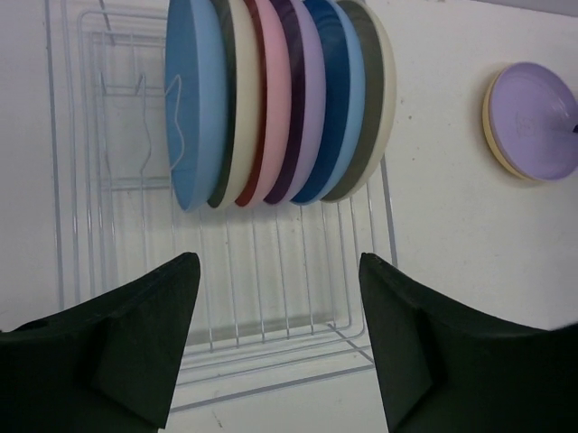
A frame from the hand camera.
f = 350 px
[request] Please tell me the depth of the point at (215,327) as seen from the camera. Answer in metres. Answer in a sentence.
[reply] The distance from the camera to the point at (215,327) is 0.41 m.
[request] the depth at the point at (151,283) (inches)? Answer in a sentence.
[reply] The estimated depth of the point at (151,283) from the camera is 4 in.
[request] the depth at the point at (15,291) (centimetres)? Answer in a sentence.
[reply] Looking through the camera, the point at (15,291) is about 36 cm away.
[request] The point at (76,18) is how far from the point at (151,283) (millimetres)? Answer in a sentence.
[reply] The Euclidean distance from the point at (151,283) to the point at (76,18) measures 429 mm.
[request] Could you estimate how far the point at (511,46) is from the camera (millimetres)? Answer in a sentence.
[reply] The point at (511,46) has a depth from the camera of 591 mm.
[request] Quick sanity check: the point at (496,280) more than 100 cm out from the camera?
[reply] no
